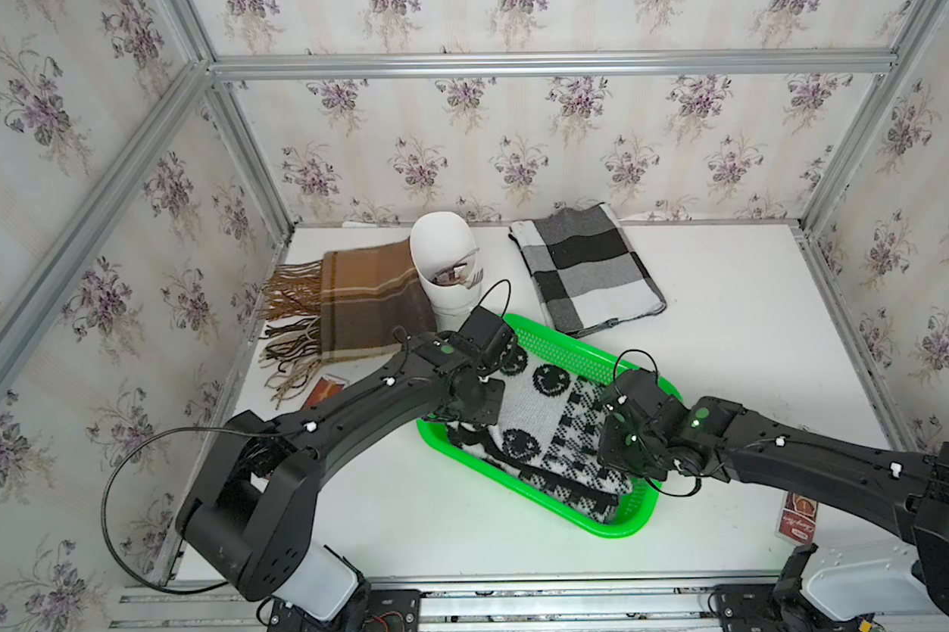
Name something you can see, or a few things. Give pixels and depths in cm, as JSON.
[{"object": "aluminium enclosure frame bars", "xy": [220, 68], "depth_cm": 95.5}]
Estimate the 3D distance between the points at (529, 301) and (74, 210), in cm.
71.2
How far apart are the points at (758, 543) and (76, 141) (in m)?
1.085
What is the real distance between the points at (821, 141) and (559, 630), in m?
0.997
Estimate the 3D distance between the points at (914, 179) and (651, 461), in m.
0.712
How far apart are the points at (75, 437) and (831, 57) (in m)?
1.289
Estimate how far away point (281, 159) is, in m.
1.134
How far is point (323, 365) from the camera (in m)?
0.991
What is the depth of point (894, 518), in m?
0.454
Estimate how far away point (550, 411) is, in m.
0.892
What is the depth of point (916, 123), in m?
0.960
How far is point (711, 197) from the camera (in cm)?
124.2
